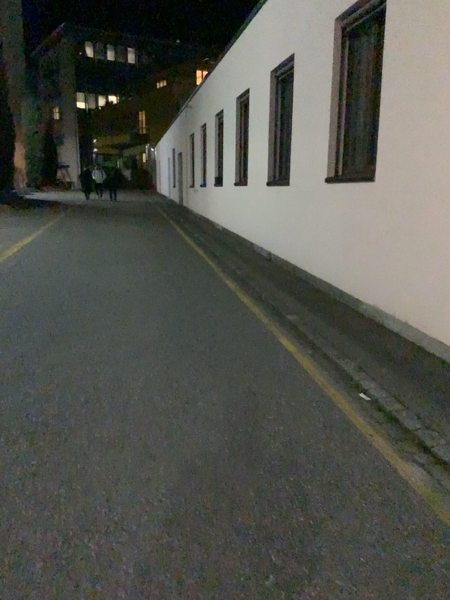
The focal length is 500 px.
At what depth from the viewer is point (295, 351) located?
13.5 ft

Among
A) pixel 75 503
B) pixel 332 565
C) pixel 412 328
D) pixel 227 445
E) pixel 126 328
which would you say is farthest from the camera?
pixel 126 328

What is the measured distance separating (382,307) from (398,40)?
229cm

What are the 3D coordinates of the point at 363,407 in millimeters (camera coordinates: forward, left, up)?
(3170, -882, -725)

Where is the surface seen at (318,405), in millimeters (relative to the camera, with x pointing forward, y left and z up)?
(3180, -602, -712)

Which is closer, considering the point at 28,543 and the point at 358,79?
the point at 28,543

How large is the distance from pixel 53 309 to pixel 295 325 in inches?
94.0

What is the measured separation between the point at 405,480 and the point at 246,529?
87 centimetres

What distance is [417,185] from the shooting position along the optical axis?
3998mm

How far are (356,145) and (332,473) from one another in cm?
356

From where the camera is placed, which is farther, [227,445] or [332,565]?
[227,445]

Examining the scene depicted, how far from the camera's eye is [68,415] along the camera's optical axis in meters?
2.90

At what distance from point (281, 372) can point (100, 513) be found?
1884 mm

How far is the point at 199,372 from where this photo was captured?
11.9 ft

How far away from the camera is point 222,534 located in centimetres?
200

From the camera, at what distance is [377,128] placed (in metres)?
4.57

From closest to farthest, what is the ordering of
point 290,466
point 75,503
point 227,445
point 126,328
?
point 75,503 → point 290,466 → point 227,445 → point 126,328

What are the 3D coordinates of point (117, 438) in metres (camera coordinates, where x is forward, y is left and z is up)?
(2.68, 0.57, -0.77)

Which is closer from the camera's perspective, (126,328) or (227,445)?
(227,445)

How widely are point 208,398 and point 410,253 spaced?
2130mm

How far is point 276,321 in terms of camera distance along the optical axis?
490 cm

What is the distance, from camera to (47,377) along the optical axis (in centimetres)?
342

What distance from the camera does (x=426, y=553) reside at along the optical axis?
195cm
